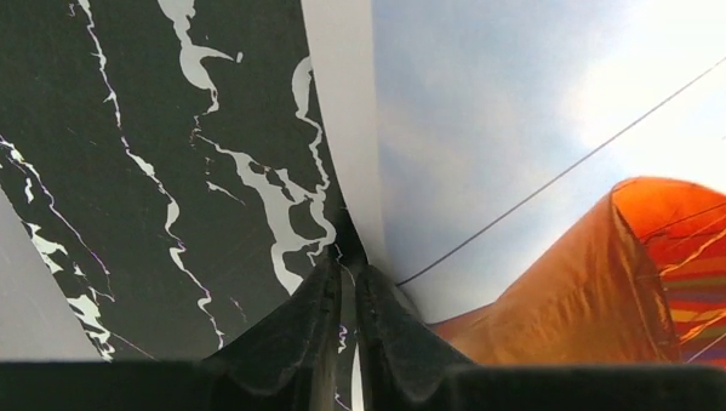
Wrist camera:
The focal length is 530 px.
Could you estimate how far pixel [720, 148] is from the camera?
10.0 centimetres.
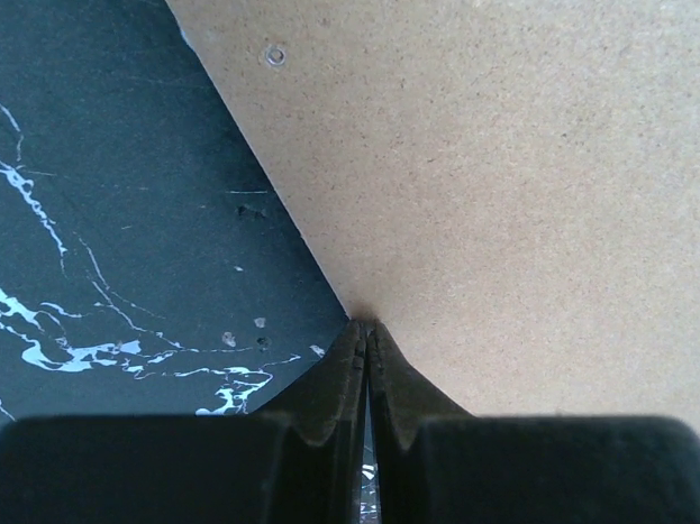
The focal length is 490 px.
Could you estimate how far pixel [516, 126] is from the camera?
10.6 centimetres.
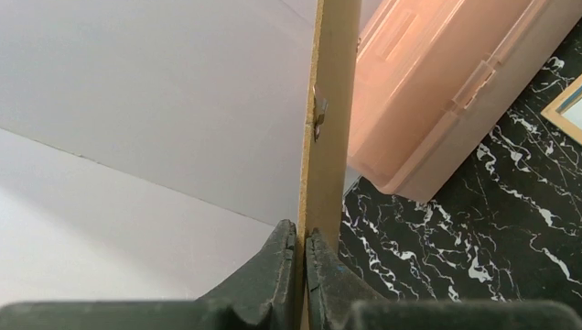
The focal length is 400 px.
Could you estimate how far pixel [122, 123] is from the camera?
71.4 centimetres.
